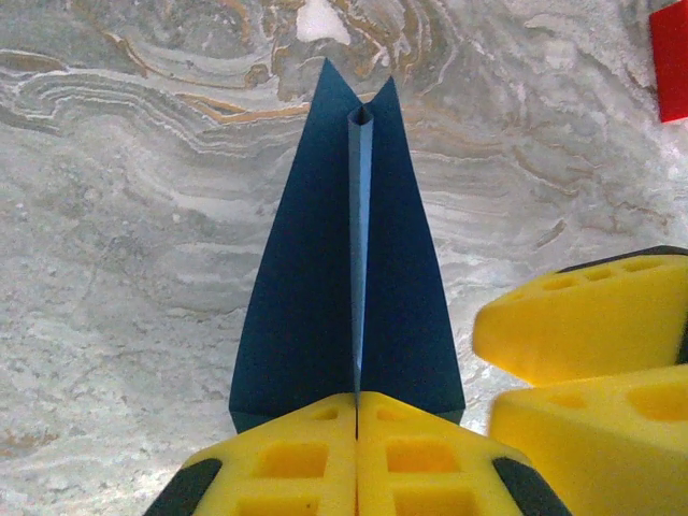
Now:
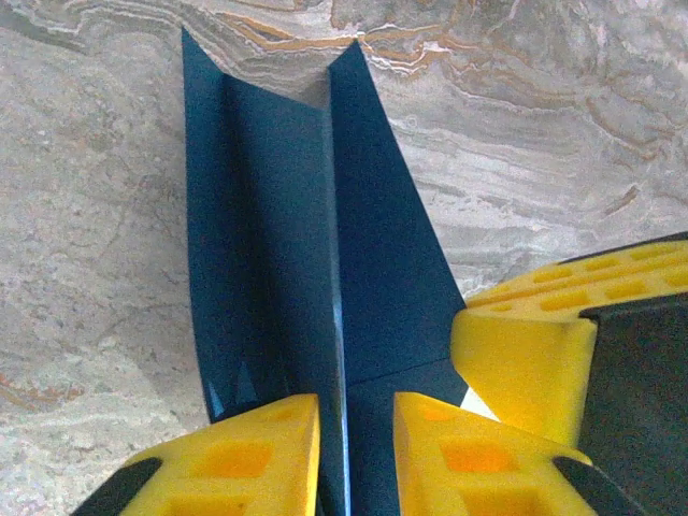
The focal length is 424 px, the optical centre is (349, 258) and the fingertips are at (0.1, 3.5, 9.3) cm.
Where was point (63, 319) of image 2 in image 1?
[40, 370]
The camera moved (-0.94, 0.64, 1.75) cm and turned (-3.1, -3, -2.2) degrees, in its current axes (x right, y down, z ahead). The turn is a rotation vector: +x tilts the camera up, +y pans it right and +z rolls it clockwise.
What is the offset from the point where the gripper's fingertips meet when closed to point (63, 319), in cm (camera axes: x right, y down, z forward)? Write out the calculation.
In image 1: (40, 370)
Lens distortion: too large to triangulate
Estimated depth ≈ 10.9 cm
Right of the camera ≈ -7.5 cm
Down from the camera ≈ 1.6 cm
From the fingertips = (right, down, depth) - fingertips = (-7.5, 1.6, 10.9) - (0.1, 3.5, 9.3) = (-7.6, -1.9, 1.6) cm
If I closed now, would that point be between the fingertips? no
